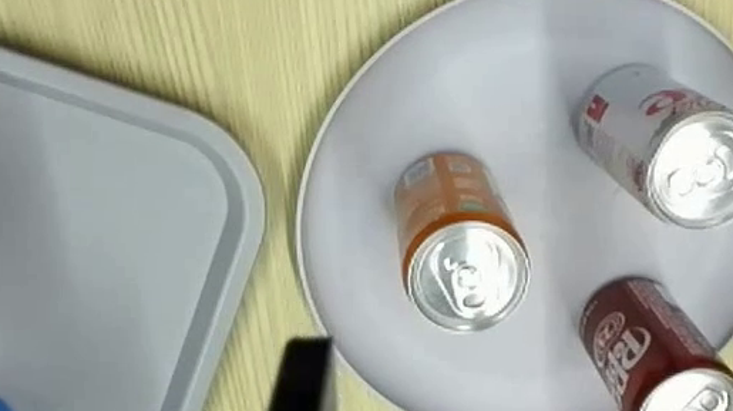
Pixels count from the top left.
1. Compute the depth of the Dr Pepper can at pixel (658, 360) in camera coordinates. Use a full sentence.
The image puts the Dr Pepper can at pixel (658, 360) at a depth of 490 millimeters.
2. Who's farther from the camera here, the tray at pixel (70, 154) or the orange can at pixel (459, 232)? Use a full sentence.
Of the tray at pixel (70, 154) and the orange can at pixel (459, 232), the camera is farther from the tray.
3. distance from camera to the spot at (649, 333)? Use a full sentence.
The camera's distance to the spot at (649, 333) comes out to 512 millimeters.
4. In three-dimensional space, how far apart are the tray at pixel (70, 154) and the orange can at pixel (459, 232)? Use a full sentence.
Measured point to point, the tray at pixel (70, 154) and the orange can at pixel (459, 232) are 209 millimeters apart.
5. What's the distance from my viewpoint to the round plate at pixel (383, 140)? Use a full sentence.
Seen from the camera, the round plate at pixel (383, 140) lies at a depth of 537 millimeters.
